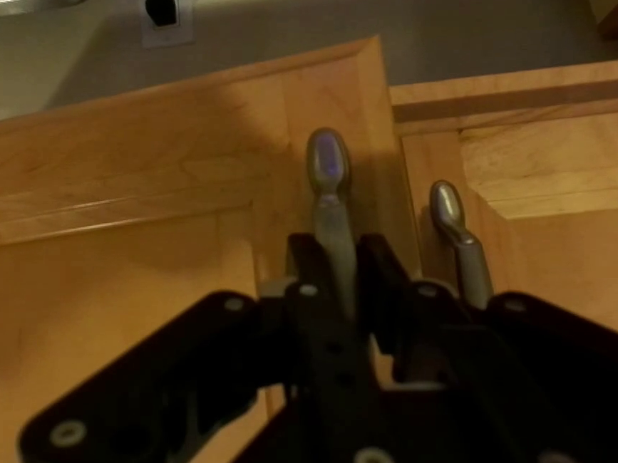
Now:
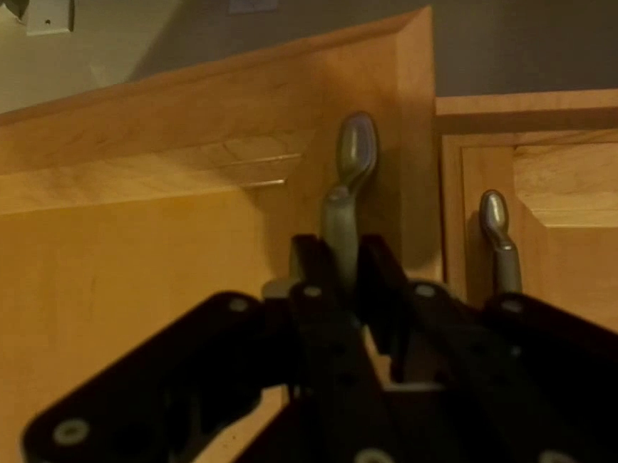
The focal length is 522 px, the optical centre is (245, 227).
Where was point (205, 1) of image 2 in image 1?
[116, 36]
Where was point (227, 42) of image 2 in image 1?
[142, 77]
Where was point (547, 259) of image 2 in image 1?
[512, 255]
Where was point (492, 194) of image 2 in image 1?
[441, 185]
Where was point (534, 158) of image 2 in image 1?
[483, 141]
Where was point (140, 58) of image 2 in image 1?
[48, 99]
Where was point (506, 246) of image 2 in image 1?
[467, 240]
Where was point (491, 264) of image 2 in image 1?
[452, 266]
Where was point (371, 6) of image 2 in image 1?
[289, 33]
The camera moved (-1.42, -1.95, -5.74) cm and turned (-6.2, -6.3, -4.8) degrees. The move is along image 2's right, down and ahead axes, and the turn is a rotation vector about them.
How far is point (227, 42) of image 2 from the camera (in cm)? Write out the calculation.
Same point in image 1: (142, 77)
Lens distortion: small
With the camera's turn undone = (142, 77) rotated by (6.2, 6.3, 4.8) degrees = (213, 10)
Shift in y = 10 - 42 = -32 px
Pixels from centre = 10 - 227 = -217 px
Depth = (focal length × move down - pixels from centre × move ahead) / shift = (522 × (-1.95) - (-217) × (-5.74)) / (-32) = (-1017.9 - 1245.58) / (-32) = -2263.48 / (-32) = 70.7 cm
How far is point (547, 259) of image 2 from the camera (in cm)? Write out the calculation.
Same point in image 1: (512, 255)
Lens distortion: small
With the camera's turn undone = (512, 255) rotated by (6.2, 6.3, 4.8) degrees = (587, 225)
Shift in x = 587 - 547 = 40 px
Pixels from centre = 587 - 245 = 342 px
Depth = (focal length × move right - pixels from centre × move ahead) / shift = (522 × (-1.42) - 342 × (-5.74)) / 40 = (-741.24 - (-1963.08)) / 40 = 1221.84 / 40 = 30.5 cm
